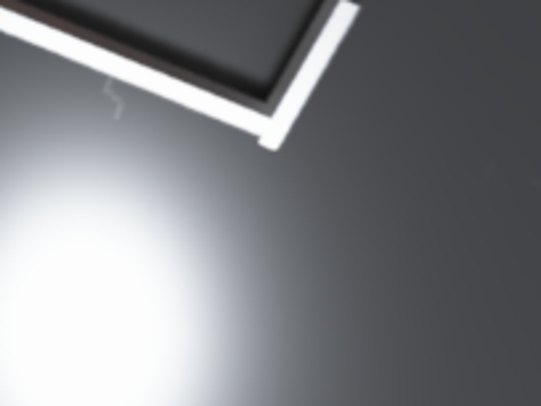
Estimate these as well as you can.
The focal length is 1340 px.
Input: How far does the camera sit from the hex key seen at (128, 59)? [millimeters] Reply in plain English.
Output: About 195 millimeters from the camera.
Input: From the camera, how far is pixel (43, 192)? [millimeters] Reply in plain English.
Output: About 209 millimeters from the camera.
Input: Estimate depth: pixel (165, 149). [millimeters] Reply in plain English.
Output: That's 209 millimeters.
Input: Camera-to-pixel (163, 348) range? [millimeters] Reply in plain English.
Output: Close to 227 millimeters.
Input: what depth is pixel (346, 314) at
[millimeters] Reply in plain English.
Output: Roughly 229 millimeters.
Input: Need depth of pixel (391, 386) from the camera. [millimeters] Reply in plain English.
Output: Roughly 238 millimeters from the viewpoint.
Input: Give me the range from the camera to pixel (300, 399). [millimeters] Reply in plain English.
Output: Depth: 237 millimeters.
